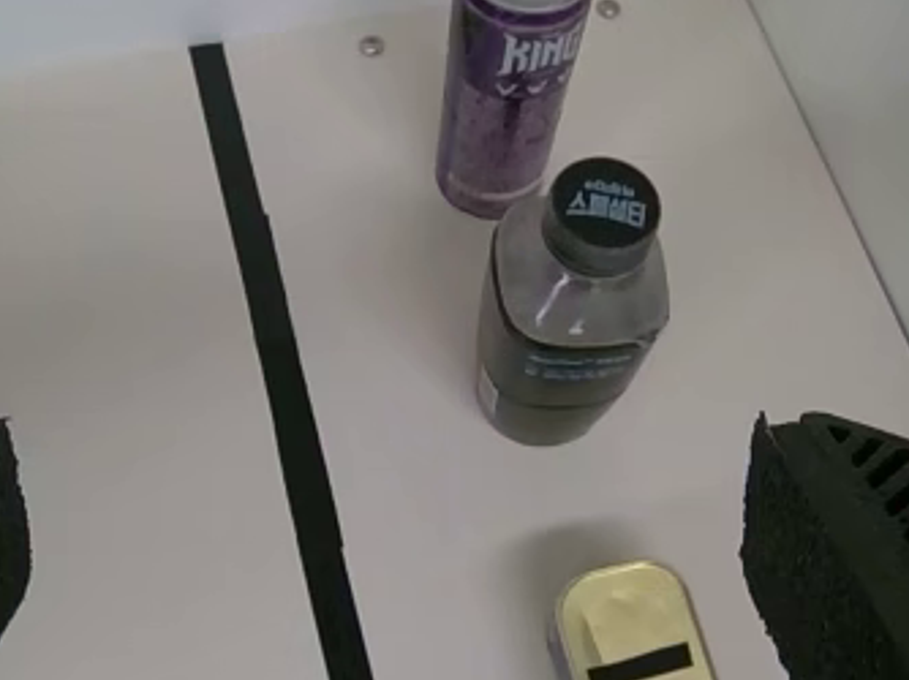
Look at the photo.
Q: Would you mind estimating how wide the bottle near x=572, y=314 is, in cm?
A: 7.0cm
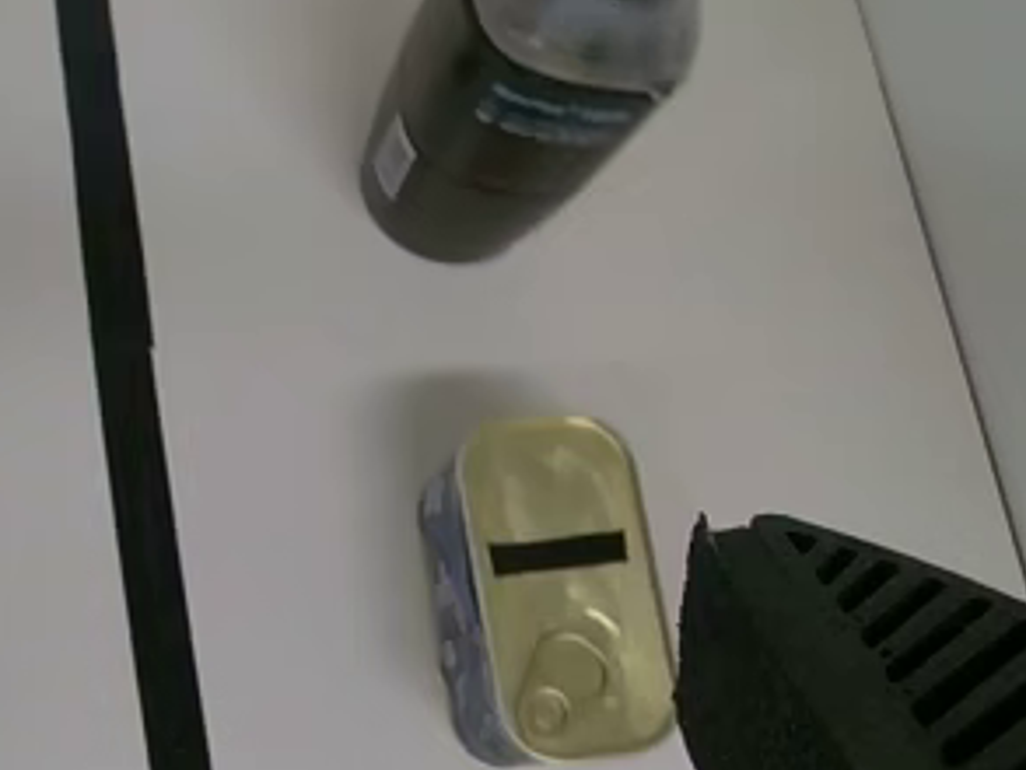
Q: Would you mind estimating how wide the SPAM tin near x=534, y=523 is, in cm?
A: 6.4cm
